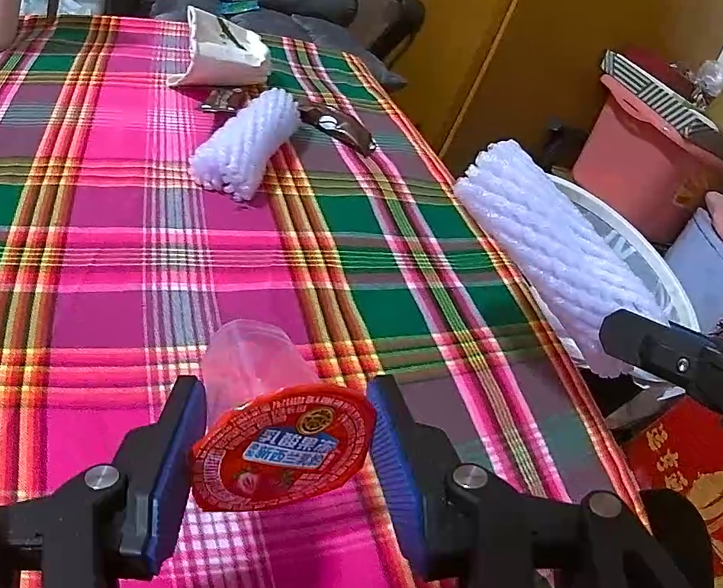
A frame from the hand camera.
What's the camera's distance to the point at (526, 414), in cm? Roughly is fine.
~22 centimetres
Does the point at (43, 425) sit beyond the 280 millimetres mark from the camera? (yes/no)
no
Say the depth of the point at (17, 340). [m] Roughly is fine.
~0.14 metres
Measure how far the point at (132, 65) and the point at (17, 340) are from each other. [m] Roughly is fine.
~0.28 metres
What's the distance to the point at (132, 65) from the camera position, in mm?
~321 millimetres
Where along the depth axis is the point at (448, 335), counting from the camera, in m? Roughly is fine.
~0.24 metres
